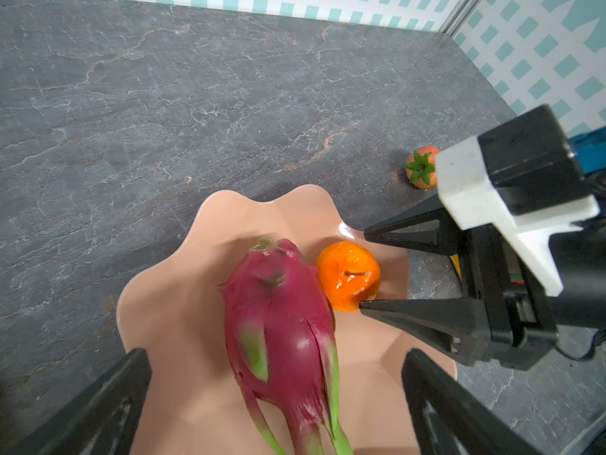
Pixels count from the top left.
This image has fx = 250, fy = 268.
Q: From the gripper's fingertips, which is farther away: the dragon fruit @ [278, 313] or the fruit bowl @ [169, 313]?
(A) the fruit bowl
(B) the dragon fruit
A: (A) the fruit bowl
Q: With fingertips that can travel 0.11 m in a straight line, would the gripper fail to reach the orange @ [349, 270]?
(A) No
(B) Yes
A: (B) Yes
